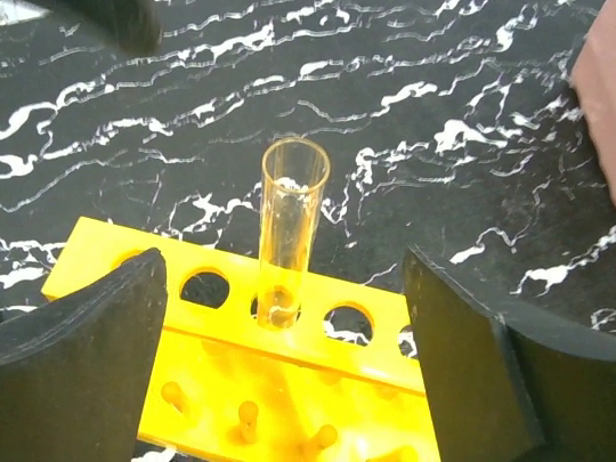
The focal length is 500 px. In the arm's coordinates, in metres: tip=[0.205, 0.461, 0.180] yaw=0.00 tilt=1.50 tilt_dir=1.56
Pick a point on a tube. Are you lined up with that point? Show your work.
Tube: pixel (290, 245)
Where the gripper would land if lowered straight down: (277, 335)
Gap right in the picture ≈ 0.002 m
Gap up in the picture ≈ 0.009 m
Picture right, in the arm's axes = (cos(yaw), sin(yaw)) = (cos(0.00), sin(0.00)) = (1.000, 0.000)
Picture up, in the arm's axes = (-sin(yaw), cos(yaw)) = (0.000, 1.000)
Move = gap right * picture right + gap up * picture up = 0.002 * (1.000, 0.000) + 0.009 * (0.000, 1.000) = (0.002, 0.009) m
New position = tip + move = (0.205, 0.461) + (0.002, 0.009) = (0.207, 0.470) m
Length of the move = sqrt(0.002^2 + 0.009^2) = 0.009 m
Lined up (within 0.02 m)? 0.009 < 0.02, so yes
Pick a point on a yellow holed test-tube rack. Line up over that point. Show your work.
Yellow holed test-tube rack: pixel (262, 394)
Where the gripper would land if lowered straight down: (277, 335)
Gap right in the picture ≈ -0.005 m
Gap up in the picture ≈ -0.006 m
Picture right, in the arm's axes = (cos(yaw), sin(yaw)) = (cos(0.00), sin(0.00)) = (1.000, 0.000)
Picture up, in the arm's axes = (-sin(yaw), cos(yaw)) = (0.000, 1.000)
Move = gap right * picture right + gap up * picture up = -0.005 * (1.000, 0.000) + (-0.006) * (0.000, 1.000) = (-0.005, -0.006) m
New position = tip + move = (0.205, 0.461) + (-0.005, -0.006) = (0.200, 0.455) m
Length of the move = sqrt((-0.005)^2 + (-0.006)^2) = 0.008 m
Lined up before moving (within 0.02 m)? 0.008 < 0.02, so yes
